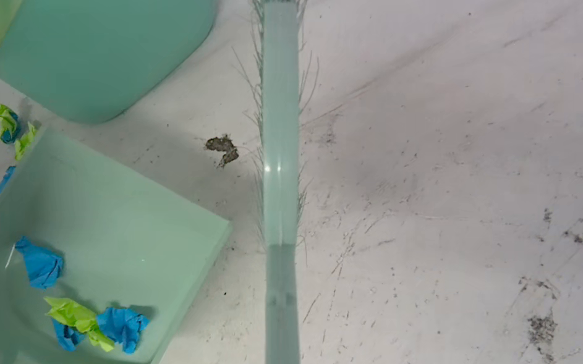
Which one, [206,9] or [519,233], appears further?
[206,9]

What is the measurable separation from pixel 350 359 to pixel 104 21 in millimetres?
278

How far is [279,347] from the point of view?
9.5 centimetres

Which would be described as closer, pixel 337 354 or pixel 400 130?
pixel 337 354

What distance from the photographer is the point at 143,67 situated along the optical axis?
1.166ft

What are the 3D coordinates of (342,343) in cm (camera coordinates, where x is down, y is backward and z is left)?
(10.2, -27.3, -3.4)

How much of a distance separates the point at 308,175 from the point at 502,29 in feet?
0.582

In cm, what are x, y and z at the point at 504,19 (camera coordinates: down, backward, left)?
(-11.3, -32.8, -16.0)

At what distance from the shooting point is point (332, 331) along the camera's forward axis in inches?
10.93

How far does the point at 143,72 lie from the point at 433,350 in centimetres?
30.2

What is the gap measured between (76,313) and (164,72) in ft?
0.677

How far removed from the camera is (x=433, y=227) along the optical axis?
0.287 m

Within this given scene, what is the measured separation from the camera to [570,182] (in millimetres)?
278

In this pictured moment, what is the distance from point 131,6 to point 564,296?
34.1cm

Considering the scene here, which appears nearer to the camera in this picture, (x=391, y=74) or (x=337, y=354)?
(x=337, y=354)

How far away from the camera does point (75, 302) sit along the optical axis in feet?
0.887

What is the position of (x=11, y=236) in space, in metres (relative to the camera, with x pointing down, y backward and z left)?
(0.035, -0.276, 0.190)

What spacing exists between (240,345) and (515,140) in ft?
0.765

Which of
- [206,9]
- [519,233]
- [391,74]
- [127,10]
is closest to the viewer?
[519,233]

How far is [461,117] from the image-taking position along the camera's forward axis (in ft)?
1.016

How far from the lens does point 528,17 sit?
0.325 m

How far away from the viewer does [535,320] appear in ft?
0.833

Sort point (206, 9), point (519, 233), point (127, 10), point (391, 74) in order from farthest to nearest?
point (206, 9), point (391, 74), point (127, 10), point (519, 233)
